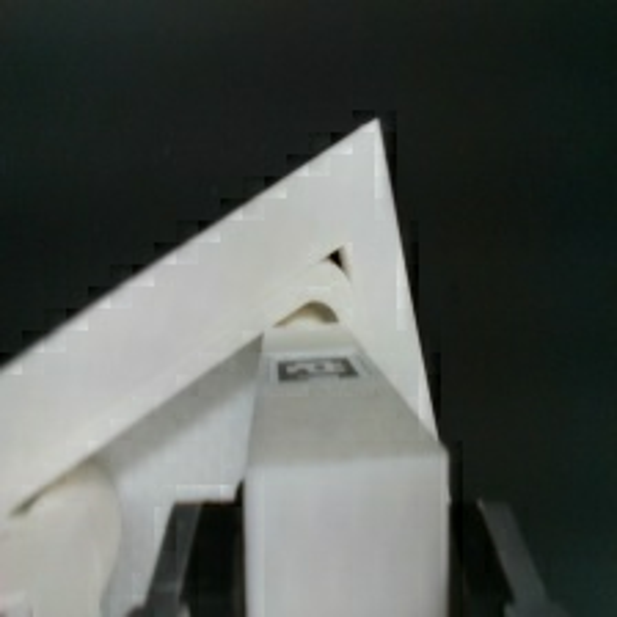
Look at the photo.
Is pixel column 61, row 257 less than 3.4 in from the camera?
No.
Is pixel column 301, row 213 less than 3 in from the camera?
No.
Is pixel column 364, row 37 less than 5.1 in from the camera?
No.
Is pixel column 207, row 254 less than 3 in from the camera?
No.
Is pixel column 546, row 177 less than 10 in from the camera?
Yes.
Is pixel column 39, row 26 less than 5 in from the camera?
No.
